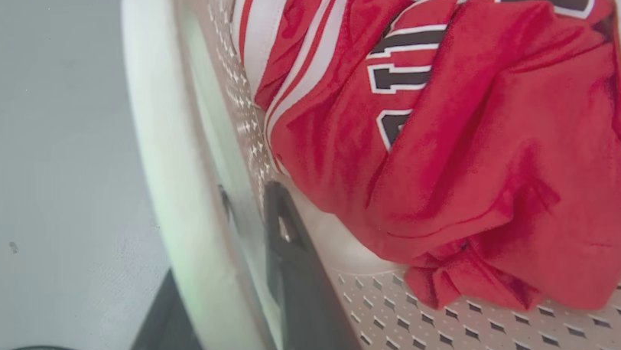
[request] From the camera, how far is point <131, 207>? Use centimetres.
[reply] 43.6 cm.
[request] From the camera, how far is point <115, 139>? Use centimetres.
[reply] 43.0 cm.
[request] From the camera, how far is point <108, 310>? Use centimetres.
[reply] 44.0 cm.
